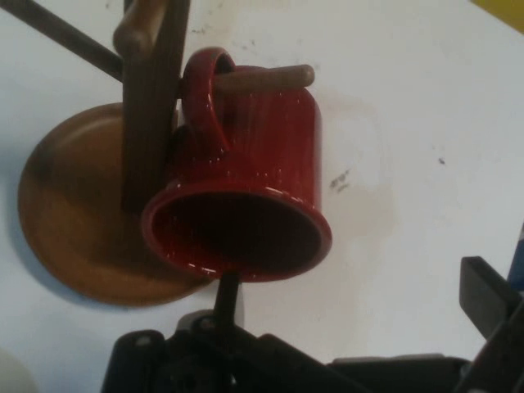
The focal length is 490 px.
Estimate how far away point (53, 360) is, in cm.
28.3
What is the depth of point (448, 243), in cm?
39.4
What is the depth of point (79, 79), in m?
0.367
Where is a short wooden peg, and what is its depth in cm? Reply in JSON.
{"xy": [274, 78], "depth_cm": 21.4}
